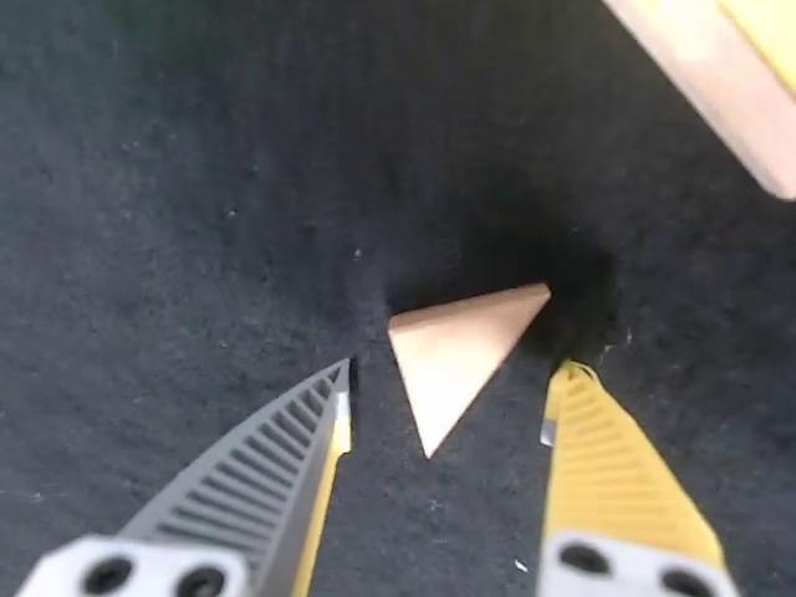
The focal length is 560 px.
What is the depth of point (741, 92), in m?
0.100
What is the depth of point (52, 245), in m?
0.135
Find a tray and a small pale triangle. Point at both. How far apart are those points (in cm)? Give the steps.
Tray: at (715, 75), depth ≈ 10.0 cm
Small pale triangle: at (458, 348), depth ≈ 12.1 cm
Offset in the image plane ≈ 6.6 cm
Depth offset = 12.1 - 10.0 = 2.1 cm
Total distance = √(offset in the image plane² + depth offset²) = √(6.6² + 2.1²) = 6.9 cm
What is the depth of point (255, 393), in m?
0.144
